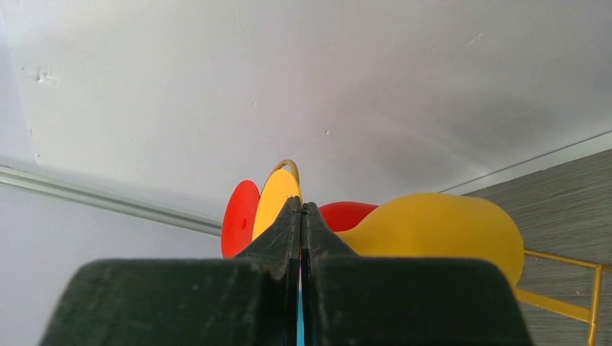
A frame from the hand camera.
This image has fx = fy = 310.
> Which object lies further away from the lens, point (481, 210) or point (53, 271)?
point (53, 271)
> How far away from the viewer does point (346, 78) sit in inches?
13 inches
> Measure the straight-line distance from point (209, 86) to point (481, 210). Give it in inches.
12 inches
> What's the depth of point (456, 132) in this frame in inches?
15 inches
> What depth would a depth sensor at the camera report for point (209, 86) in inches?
14 inches
